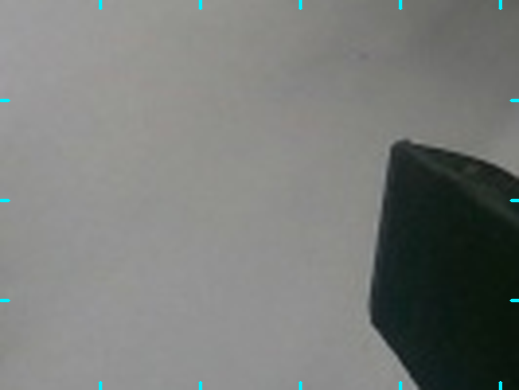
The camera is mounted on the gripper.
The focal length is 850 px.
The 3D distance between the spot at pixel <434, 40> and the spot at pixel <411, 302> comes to twenty centimetres.
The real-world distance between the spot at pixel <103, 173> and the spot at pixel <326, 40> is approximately ten centimetres.
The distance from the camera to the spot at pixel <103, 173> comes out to twenty centimetres.
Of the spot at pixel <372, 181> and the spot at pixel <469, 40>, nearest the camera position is the spot at pixel <372, 181>.
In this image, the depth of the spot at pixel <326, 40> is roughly twenty-seven centimetres.
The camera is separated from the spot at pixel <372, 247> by twenty-three centimetres.
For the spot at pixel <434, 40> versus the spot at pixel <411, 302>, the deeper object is the spot at pixel <434, 40>.
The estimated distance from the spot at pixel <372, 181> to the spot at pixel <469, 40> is nine centimetres.
